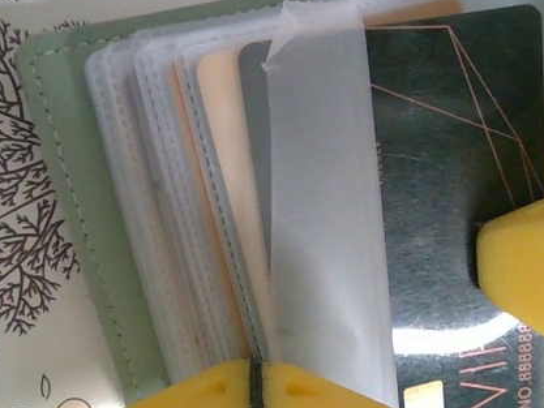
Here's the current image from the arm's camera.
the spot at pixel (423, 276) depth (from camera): 3.8 in
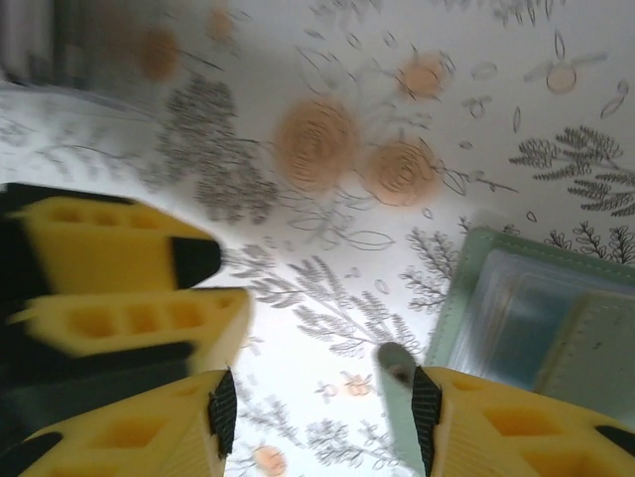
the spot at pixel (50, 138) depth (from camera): 9.8 in
